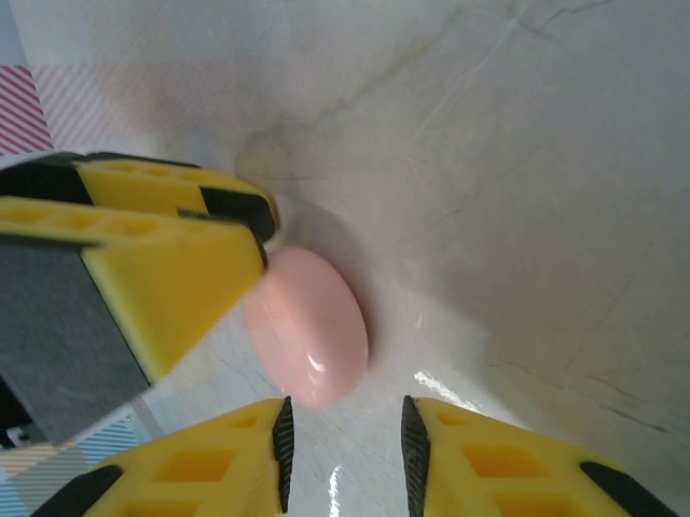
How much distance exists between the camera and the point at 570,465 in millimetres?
60

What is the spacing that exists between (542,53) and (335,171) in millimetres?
57

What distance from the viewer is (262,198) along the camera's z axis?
0.448 feet

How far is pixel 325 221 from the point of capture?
4.77 inches

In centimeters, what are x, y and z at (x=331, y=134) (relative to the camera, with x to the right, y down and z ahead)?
(-0.2, -3.2, 10.8)

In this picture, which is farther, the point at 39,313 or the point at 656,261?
the point at 39,313

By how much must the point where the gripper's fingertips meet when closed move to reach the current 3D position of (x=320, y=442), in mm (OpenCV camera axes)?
(-9, 38, 76)

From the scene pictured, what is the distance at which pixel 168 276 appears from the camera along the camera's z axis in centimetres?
9.4

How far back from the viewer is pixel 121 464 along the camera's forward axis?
0.205ft

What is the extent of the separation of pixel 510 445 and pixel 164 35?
177 mm

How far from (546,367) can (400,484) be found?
0.248 feet

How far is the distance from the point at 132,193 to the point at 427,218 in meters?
0.095

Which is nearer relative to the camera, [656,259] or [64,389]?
[656,259]

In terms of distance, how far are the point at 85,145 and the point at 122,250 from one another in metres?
0.285

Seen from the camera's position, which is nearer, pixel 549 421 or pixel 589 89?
pixel 589 89

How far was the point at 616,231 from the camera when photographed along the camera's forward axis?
0.214 feet

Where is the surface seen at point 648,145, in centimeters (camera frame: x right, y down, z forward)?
(4.3, -1.6, 5.9)

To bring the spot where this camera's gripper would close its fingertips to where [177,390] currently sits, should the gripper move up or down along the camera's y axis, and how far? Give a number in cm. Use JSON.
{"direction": "down", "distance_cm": 7.0}

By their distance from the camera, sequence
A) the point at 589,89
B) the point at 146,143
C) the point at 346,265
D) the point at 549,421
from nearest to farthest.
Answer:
the point at 589,89 → the point at 549,421 → the point at 346,265 → the point at 146,143

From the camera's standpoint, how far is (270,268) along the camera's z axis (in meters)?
0.116

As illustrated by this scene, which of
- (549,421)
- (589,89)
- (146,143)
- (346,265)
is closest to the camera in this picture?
(589,89)

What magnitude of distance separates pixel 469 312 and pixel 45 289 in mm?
89

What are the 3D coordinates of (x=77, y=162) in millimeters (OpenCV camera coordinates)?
(-85, -32, 135)

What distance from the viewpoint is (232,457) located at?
67mm

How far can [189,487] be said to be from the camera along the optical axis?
0.057 metres

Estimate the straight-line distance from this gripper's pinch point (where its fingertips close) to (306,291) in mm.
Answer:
34

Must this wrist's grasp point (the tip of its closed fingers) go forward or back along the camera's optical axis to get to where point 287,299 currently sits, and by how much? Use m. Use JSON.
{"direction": "forward", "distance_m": 0.018}
